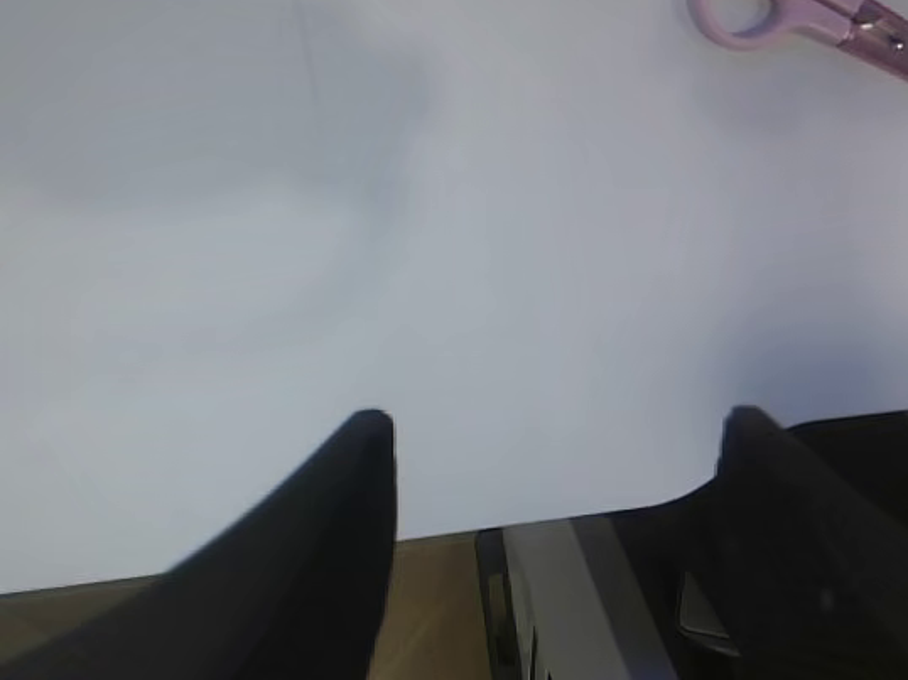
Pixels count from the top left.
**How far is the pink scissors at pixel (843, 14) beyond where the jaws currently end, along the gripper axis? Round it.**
19 cm ahead.

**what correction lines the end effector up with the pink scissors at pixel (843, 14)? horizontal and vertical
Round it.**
Translate 10 cm right and 5 cm up.

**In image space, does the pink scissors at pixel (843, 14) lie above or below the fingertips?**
In the camera image, the pink scissors at pixel (843, 14) is above the fingertips.

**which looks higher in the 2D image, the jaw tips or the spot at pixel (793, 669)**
In the 2D image, the jaw tips appear higher than the spot at pixel (793, 669).

